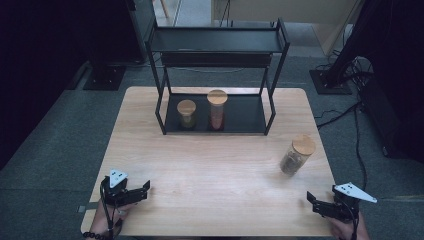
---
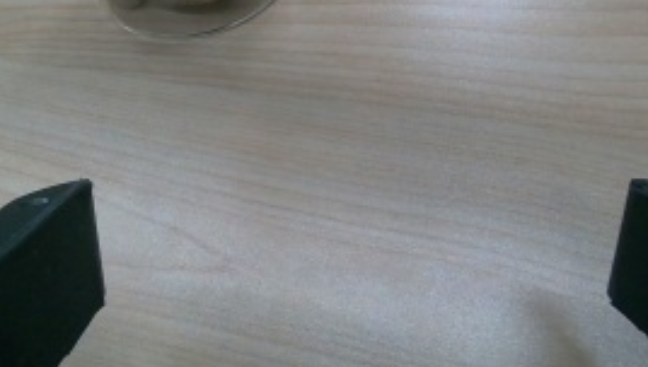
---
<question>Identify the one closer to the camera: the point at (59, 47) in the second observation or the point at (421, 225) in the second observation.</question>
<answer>the point at (421, 225) in the second observation</answer>
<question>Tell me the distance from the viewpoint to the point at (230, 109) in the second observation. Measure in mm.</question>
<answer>142 mm</answer>
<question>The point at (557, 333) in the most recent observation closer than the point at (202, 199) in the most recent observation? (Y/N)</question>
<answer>Y</answer>
